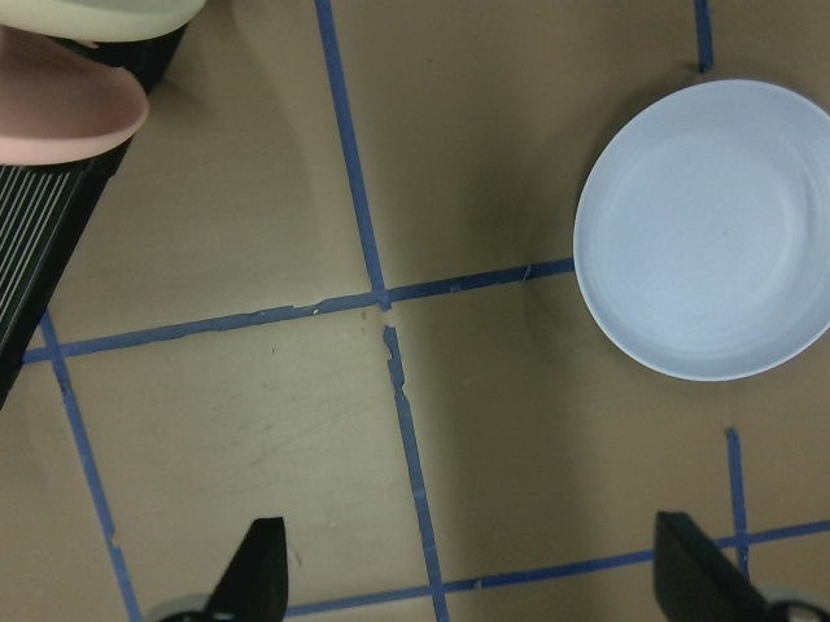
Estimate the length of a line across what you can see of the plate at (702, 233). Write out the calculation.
Actual size: about 19.5 cm
Edge pixels: (702, 84), (702, 380)
Size in pixels = 380 - 84 = 296 px
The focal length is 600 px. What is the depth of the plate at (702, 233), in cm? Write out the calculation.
Depth = focal length * actual size / size in pixels = 600 * 19.5 / 296 = 39.5 cm
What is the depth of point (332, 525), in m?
0.46
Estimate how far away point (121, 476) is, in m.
0.45
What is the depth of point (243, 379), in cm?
43.7
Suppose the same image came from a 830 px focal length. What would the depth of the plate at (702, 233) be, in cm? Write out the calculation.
Depth = focal length * actual size / size in pixels = 830 * 19.5 / 296 = 54.7 cm
